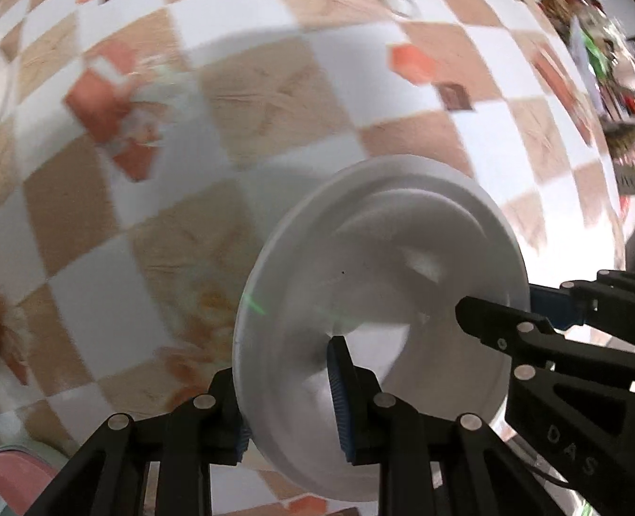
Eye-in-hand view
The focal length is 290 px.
* **depth to the spot at pixel (439, 245):** 11.5 cm.
* **lens-to-spot at pixel (402, 455) distance:** 5.6 cm.
* **measured depth of the spot at pixel (188, 116):** 10.9 cm.
* **the spot at pixel (465, 408) z distance from camera:** 12.3 cm.
* **depth of the spot at pixel (120, 240):** 10.8 cm.
* **the spot at pixel (147, 159) distance from viewpoint:** 10.7 cm.
* **camera range to the spot at pixel (237, 100):** 11.2 cm.
